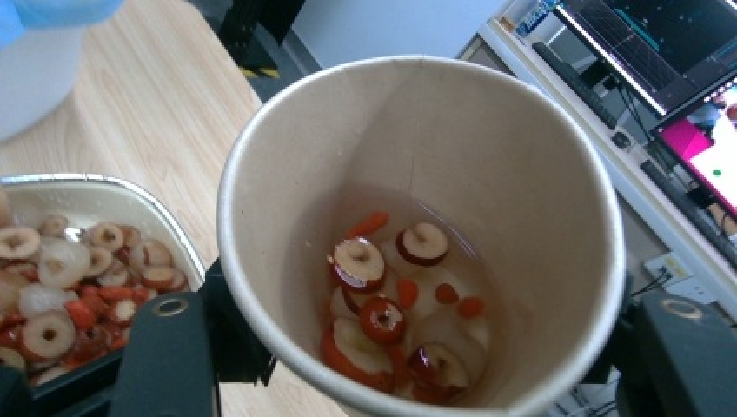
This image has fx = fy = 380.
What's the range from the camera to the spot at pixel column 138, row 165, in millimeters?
Depth: 375 mm.

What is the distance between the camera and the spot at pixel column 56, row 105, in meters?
It's roughly 0.35 m from the lens.

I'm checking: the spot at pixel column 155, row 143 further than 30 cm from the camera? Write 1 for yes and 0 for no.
1

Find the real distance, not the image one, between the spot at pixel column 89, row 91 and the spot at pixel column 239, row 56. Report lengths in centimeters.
Looks like 135 cm.

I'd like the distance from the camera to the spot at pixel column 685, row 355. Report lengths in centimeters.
It's roughly 5 cm from the lens.

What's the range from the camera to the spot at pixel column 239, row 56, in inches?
63 in, roughly.

